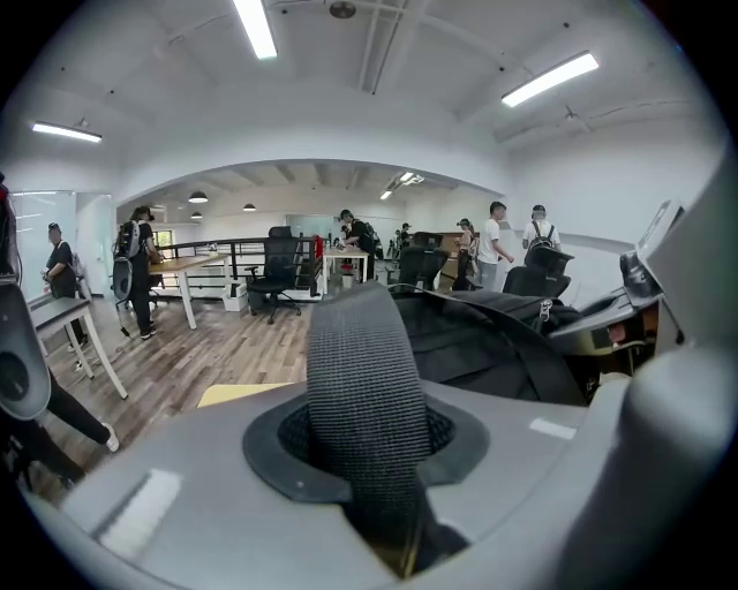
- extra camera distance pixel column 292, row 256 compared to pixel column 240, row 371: 1.1 meters
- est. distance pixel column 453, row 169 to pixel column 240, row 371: 4.0 meters
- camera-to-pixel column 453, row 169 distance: 2.4 meters
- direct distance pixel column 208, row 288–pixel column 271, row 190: 3.9 meters
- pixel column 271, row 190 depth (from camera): 4.7 meters
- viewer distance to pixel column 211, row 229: 4.7 meters
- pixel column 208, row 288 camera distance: 2.5 meters
